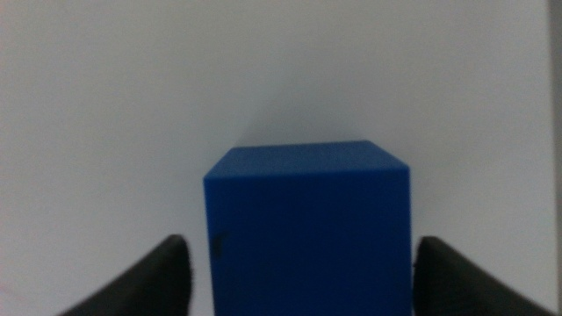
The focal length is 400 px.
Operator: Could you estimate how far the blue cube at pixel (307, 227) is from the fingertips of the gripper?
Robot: ~16 mm
